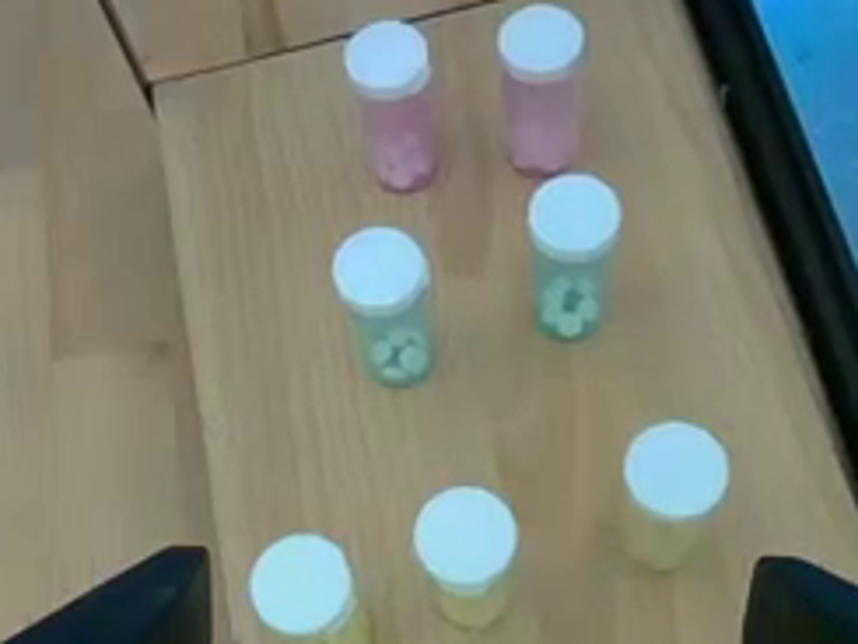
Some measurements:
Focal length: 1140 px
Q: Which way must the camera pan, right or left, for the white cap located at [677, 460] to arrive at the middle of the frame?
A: right
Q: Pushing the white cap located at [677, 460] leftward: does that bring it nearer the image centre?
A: yes
